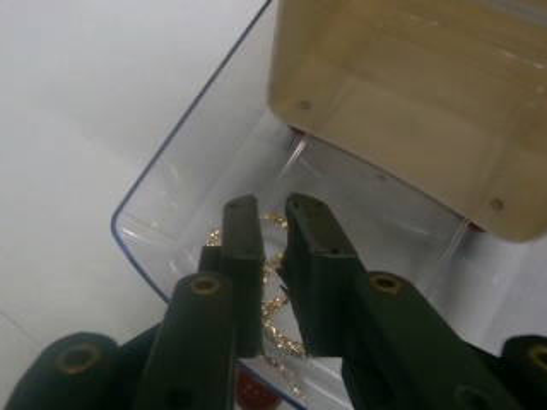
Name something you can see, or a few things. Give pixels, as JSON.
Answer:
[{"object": "red knob", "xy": [253, 398]}, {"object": "gold chain", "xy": [270, 308]}, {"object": "clear plastic tray", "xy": [168, 205]}]

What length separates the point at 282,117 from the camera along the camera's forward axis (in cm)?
17.8

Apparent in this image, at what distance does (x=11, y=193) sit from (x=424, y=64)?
0.218 meters

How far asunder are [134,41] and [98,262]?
5.55 inches

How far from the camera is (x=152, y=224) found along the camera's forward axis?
0.168 m

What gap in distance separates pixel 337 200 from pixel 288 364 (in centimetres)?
7.8

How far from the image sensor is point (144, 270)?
15.8cm

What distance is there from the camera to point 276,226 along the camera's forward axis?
6.67 inches

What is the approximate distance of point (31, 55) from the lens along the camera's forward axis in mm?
211

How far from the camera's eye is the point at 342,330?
76mm

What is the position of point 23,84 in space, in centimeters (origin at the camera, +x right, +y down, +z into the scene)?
(-14.5, -7.0, 20.1)

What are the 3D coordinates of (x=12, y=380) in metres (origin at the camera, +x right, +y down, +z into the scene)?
(-0.101, 0.068, 0.135)

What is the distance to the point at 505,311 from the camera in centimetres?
16.4

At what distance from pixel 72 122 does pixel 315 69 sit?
0.431 feet

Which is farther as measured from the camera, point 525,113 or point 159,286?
point 525,113

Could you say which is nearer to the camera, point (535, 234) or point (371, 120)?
point (535, 234)

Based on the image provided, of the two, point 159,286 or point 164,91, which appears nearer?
point 159,286

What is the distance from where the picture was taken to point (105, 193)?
0.174 m
